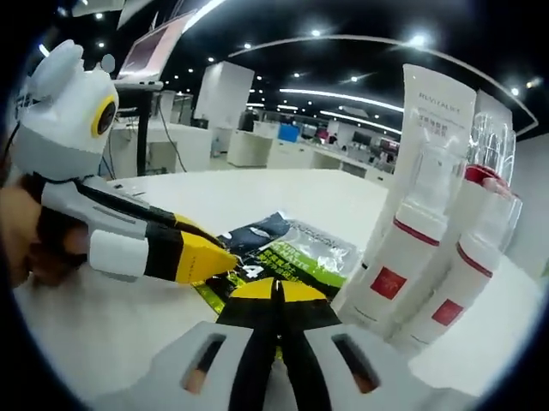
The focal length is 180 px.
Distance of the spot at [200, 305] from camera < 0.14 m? yes
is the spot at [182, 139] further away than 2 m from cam no
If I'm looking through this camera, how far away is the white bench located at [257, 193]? Looks like 0.325 m.
